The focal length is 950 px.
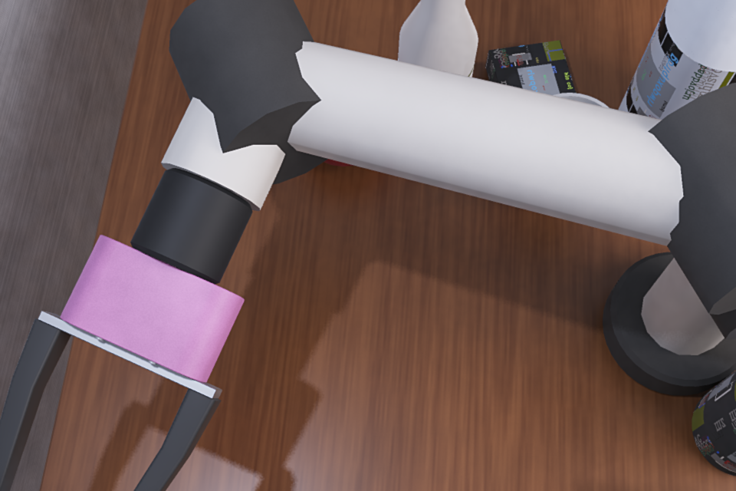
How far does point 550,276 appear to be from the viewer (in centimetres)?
79.6

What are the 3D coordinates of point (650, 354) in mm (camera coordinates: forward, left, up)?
(732, -218, -84)

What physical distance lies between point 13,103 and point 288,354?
463 millimetres

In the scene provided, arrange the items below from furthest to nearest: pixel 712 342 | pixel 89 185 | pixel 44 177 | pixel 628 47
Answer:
1. pixel 89 185
2. pixel 44 177
3. pixel 628 47
4. pixel 712 342

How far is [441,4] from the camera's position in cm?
66.5

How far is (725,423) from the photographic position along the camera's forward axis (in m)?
0.674

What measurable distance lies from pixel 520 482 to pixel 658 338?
153mm

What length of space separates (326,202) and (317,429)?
198 millimetres

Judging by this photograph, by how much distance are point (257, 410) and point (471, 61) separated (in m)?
0.317

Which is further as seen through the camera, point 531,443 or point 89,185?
point 89,185

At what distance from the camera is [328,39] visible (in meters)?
0.891

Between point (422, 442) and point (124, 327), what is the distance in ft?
0.944

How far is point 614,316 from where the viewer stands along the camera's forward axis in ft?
2.449

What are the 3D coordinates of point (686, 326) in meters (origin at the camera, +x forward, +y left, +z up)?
(0.686, -0.230, -0.058)

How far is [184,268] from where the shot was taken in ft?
1.784

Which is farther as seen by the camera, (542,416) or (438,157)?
(542,416)

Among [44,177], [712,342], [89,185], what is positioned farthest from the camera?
[89,185]

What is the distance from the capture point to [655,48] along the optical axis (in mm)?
737

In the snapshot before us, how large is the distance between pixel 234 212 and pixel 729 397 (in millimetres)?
369

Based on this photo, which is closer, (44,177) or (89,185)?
(44,177)

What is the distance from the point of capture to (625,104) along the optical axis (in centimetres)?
82.2

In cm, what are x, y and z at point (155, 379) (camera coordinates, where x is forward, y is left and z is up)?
(75.8, 17.0, -10.7)

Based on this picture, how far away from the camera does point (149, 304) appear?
1.788 ft
